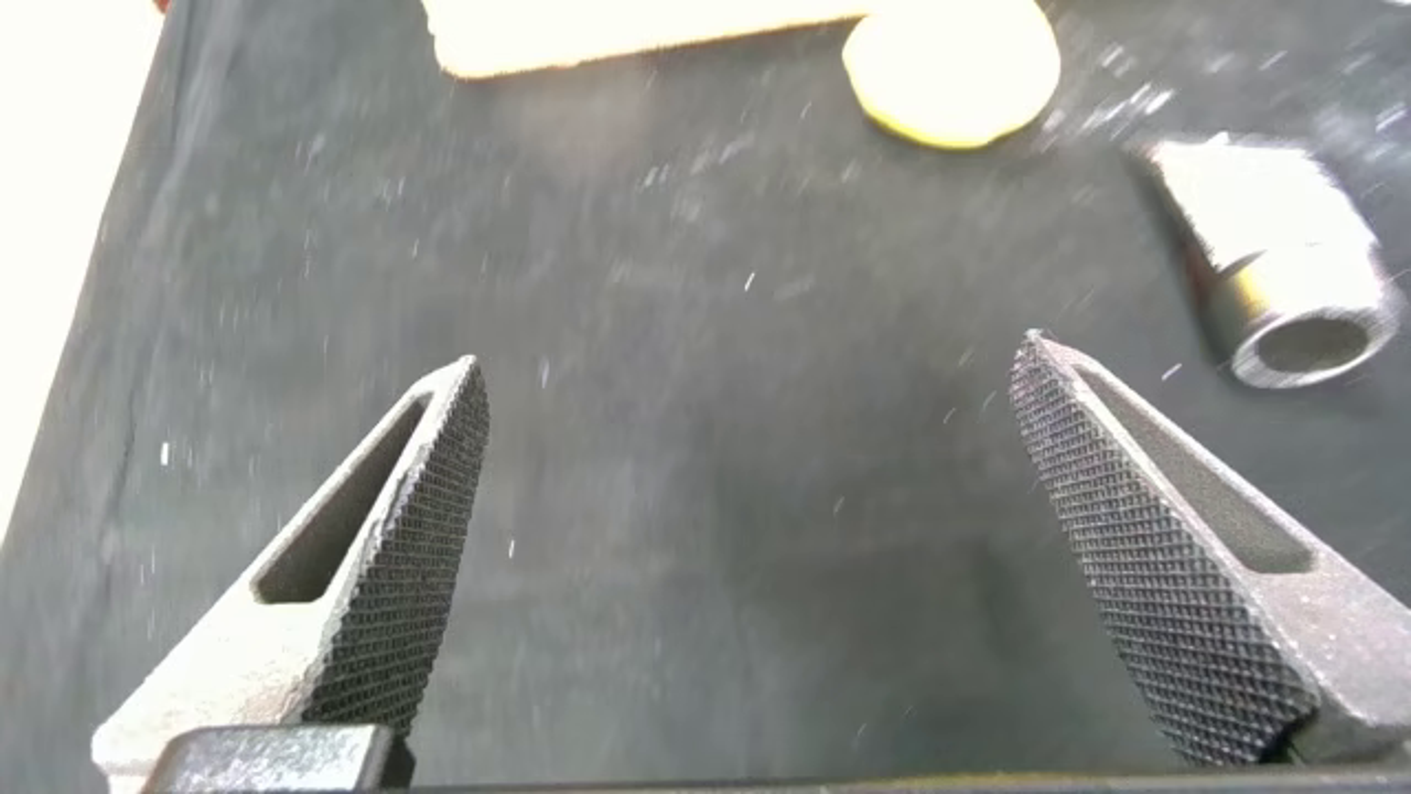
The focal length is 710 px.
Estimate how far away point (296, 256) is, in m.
0.345
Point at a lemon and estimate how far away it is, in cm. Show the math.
Position in the image: (953, 78)
Opposite edges: (847, 74), (1059, 74)
Size in pixels = 1059 − 847 = 212 px
Actual size ≈ 9.1 cm
Depth = focal length × actual size ÷ size in pixels = 710 × 9.1 ÷ 212 = 30.5 cm
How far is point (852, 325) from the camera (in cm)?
30.4
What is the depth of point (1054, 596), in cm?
25.0
